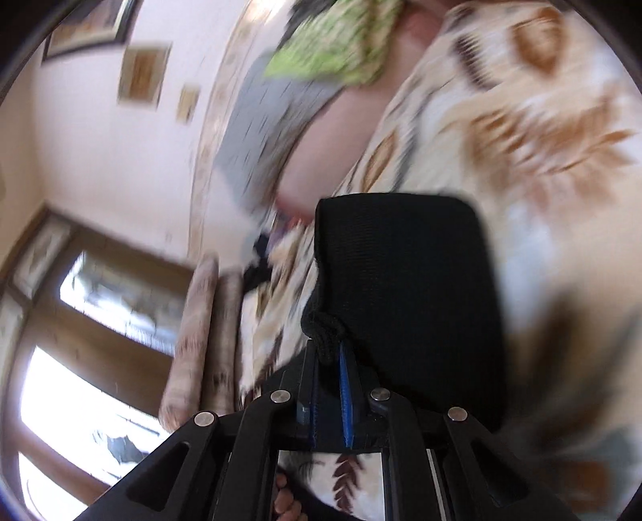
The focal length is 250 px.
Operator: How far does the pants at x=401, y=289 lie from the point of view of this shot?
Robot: About 128 mm.
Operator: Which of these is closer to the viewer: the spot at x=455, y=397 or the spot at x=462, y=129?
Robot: That's the spot at x=455, y=397.
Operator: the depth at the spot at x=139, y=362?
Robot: Close to 1027 mm.
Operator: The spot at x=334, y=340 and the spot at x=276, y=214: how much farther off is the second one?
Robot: Roughly 763 mm.
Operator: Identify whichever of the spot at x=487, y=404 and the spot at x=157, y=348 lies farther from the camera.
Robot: It's the spot at x=157, y=348.
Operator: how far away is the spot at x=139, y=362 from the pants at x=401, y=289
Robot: approx 1442 mm
